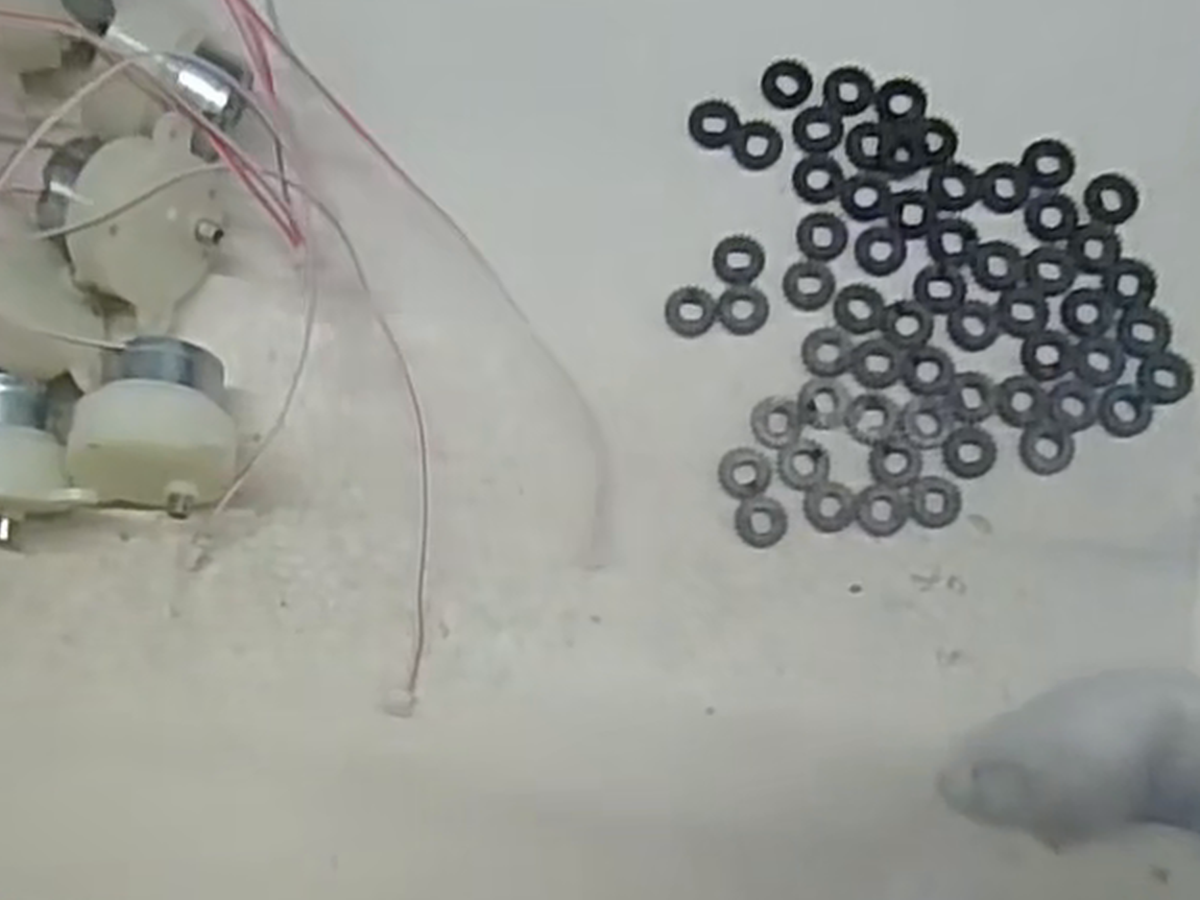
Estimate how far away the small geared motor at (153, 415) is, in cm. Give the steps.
Endpoints: (170, 336), (171, 516)
Real size: about 3.6 cm
Apparent size = sqrt((171 - 170)^2 + (516 - 336)^2) = 180 px
Focal length: about 1240 px
Distance = focal length * real size / apparent size = 1240 * 3.6 / 180 = 24.8 cm
